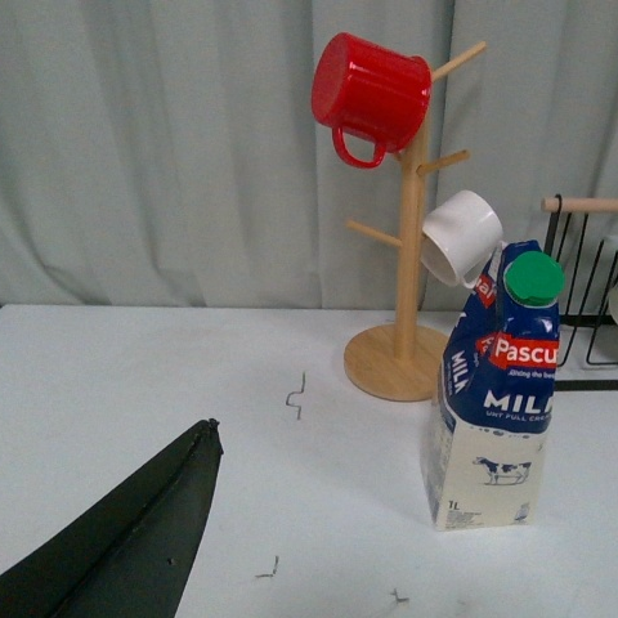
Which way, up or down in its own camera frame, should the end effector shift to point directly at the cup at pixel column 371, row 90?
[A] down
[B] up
B
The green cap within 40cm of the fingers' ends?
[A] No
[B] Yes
B
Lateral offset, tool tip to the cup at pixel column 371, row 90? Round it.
Left: 1cm.
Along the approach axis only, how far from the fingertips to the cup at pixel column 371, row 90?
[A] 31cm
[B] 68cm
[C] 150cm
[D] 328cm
A
